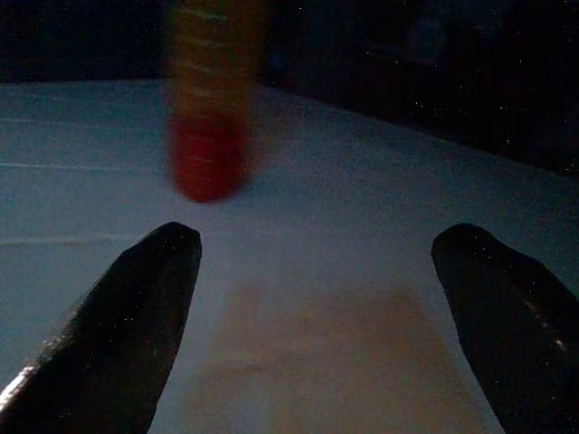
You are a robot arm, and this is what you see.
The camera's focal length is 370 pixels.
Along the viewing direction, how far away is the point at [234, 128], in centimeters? approximately 23.6 centimeters
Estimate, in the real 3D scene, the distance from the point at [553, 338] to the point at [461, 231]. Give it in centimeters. approximately 4.0 centimeters
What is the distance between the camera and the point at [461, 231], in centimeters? approximately 9.7 centimeters
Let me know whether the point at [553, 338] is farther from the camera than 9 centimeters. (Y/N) N
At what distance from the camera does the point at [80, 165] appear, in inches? approximately 10.9 inches
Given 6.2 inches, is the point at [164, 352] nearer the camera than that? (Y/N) Y
